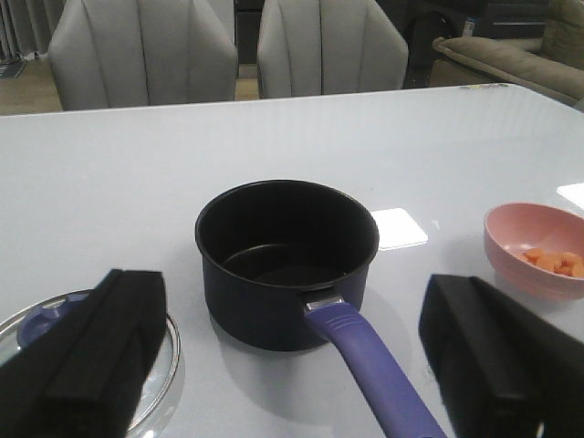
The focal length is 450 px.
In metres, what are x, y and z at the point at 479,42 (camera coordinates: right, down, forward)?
(0.726, -0.609, 1.756)

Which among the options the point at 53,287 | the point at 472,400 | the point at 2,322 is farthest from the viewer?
the point at 53,287

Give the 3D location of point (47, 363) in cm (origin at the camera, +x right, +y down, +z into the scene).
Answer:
(-4.0, 2.7, 7.3)

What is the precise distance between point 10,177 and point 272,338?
0.470 metres

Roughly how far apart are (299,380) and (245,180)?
338 millimetres

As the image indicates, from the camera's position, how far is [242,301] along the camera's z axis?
37.2 centimetres

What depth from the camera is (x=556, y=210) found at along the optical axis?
510mm

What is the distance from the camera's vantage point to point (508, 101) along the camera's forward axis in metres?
1.018

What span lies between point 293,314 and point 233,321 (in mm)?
62

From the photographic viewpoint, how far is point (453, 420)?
8.6 centimetres

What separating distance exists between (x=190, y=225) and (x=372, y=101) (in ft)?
1.865

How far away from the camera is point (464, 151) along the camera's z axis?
781mm

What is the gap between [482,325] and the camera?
87 millimetres

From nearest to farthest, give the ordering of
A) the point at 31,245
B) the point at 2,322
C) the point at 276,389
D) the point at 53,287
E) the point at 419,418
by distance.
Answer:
the point at 419,418 → the point at 276,389 → the point at 2,322 → the point at 53,287 → the point at 31,245

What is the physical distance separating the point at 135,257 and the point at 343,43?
1.107m

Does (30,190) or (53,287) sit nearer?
(53,287)

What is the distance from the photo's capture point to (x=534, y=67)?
1557 mm

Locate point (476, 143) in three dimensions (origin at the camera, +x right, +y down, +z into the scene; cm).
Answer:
(33.1, -9.9, 81.0)

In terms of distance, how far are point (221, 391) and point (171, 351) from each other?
0.061 meters

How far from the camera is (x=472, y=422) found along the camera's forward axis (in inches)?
3.09

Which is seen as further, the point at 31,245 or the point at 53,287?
the point at 31,245

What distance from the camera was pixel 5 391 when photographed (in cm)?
6.7

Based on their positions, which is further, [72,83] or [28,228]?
[72,83]
